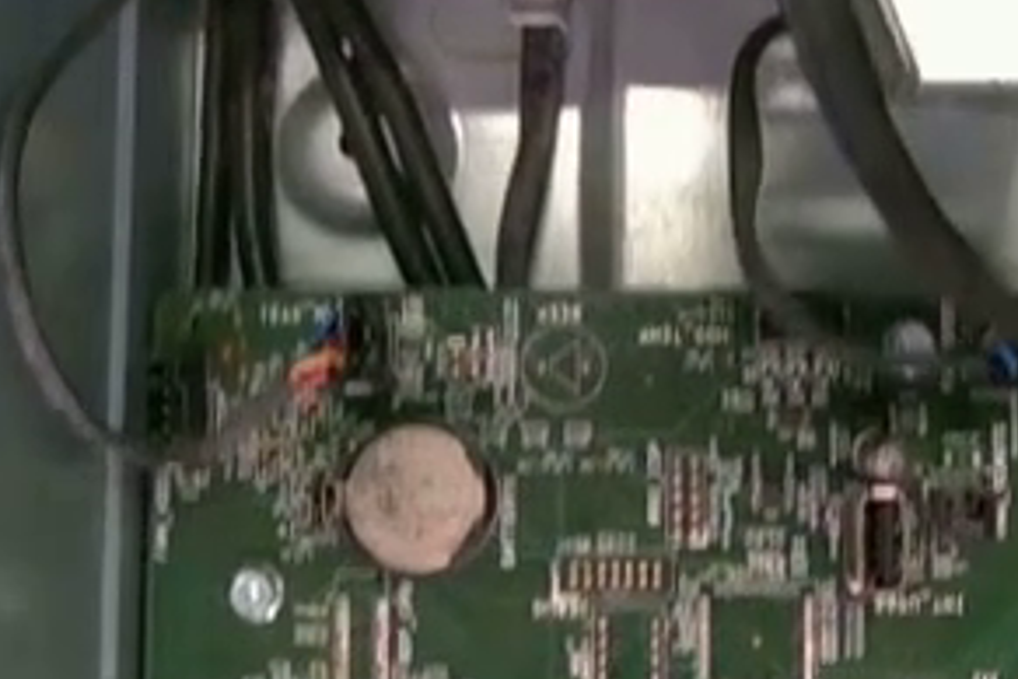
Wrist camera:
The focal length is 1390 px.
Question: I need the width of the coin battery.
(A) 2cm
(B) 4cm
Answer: (A)

